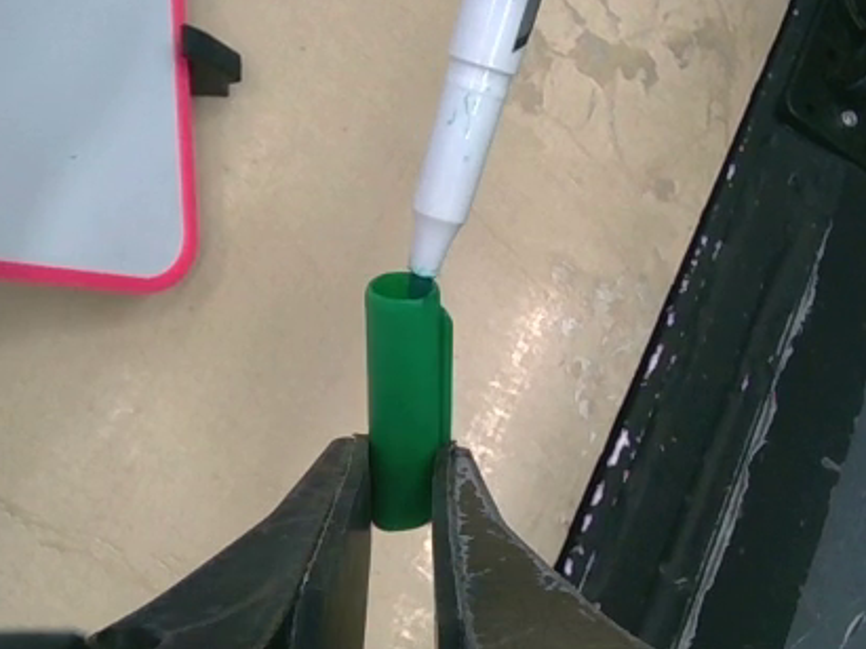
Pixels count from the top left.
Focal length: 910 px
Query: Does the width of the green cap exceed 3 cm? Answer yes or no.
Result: No.
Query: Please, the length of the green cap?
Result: Approximately 4.0 cm.
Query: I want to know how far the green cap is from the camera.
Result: Approximately 13.3 cm.
